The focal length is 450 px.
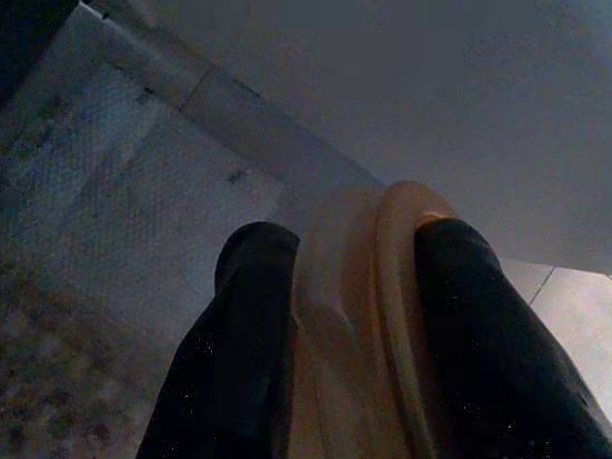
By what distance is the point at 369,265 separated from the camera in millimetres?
73

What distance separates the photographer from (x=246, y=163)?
0.639 meters

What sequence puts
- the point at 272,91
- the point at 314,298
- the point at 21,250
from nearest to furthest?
1. the point at 314,298
2. the point at 272,91
3. the point at 21,250

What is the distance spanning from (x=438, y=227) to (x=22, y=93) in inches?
28.56

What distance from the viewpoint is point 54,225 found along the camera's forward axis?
63.4cm

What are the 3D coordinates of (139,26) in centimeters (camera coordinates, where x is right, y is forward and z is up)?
(-23.2, 63.6, 28.3)

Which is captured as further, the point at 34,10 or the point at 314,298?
the point at 34,10

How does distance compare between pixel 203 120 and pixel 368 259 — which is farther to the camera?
pixel 203 120

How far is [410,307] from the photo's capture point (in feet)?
0.224

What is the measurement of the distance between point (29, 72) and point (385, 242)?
2.377 feet

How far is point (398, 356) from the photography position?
0.063 metres

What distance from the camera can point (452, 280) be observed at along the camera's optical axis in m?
0.062

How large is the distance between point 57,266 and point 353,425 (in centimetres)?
66.8

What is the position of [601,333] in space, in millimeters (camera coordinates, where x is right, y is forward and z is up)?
(444, 662, -157)

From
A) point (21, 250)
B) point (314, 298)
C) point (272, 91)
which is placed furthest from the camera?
point (21, 250)

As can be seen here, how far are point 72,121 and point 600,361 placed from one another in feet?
2.755

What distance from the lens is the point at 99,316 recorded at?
2.079ft

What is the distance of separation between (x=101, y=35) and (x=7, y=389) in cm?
50.3

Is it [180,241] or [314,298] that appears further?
[180,241]

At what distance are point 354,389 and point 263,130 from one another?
601 mm

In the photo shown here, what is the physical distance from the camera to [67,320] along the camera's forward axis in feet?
2.078

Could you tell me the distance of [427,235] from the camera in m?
0.071

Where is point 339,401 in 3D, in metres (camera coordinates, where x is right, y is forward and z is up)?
(0.005, 0.065, -0.025)
